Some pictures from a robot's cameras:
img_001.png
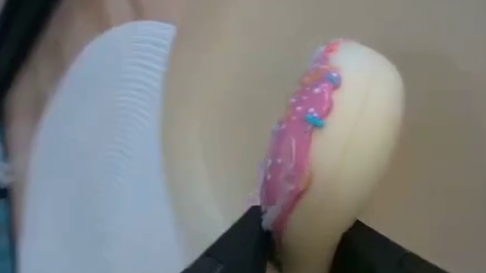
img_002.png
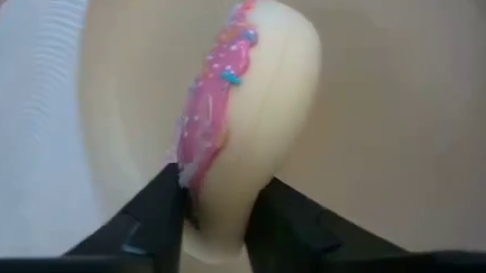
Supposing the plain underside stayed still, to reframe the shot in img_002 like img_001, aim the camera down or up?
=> up
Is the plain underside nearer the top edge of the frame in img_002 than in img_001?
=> yes
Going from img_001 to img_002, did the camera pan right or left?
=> right
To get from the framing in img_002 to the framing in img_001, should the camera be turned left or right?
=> left
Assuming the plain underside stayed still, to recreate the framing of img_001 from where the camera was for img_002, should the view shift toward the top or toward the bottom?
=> toward the top
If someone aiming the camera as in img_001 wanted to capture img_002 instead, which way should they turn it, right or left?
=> right
